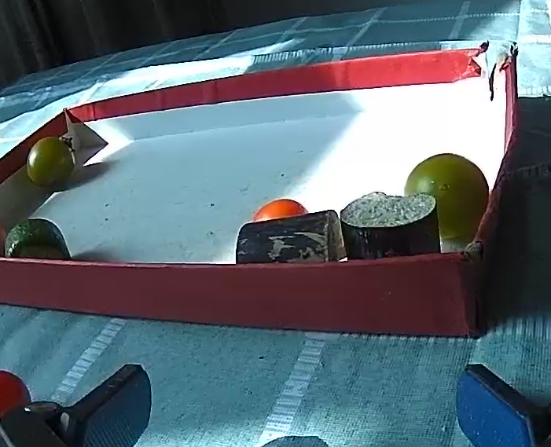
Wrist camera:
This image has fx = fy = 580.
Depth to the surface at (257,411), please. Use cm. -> 18.3
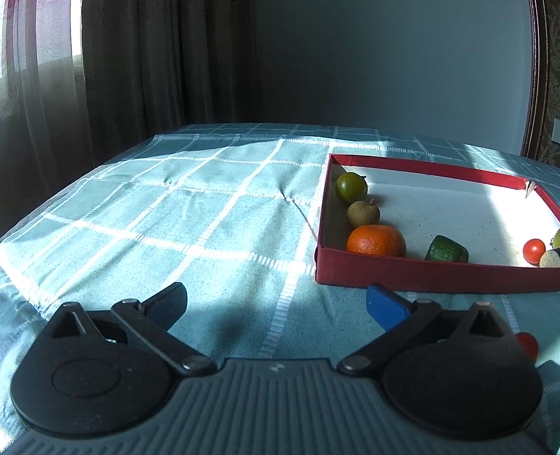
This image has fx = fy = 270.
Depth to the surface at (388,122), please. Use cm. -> 103.4
